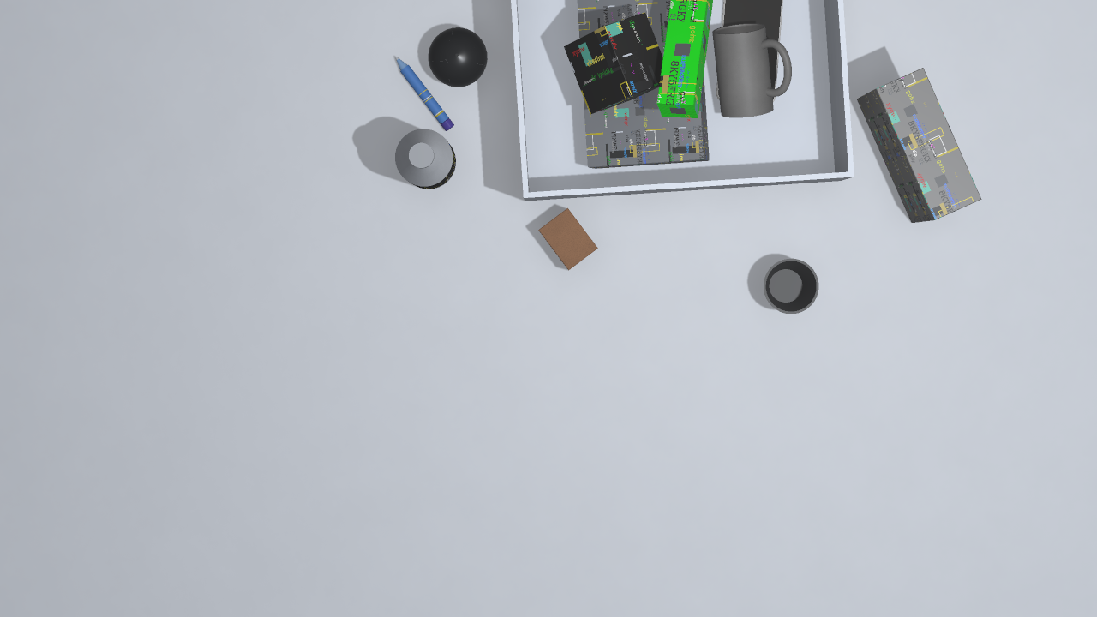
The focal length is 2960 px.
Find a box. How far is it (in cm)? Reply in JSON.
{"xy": [568, 239], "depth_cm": 367.7}
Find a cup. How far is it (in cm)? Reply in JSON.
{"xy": [791, 286], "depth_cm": 373.5}
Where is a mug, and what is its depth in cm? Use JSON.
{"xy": [746, 69], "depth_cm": 365.1}
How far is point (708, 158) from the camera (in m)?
3.699
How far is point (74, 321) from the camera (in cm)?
374.0
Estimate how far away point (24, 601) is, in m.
3.745
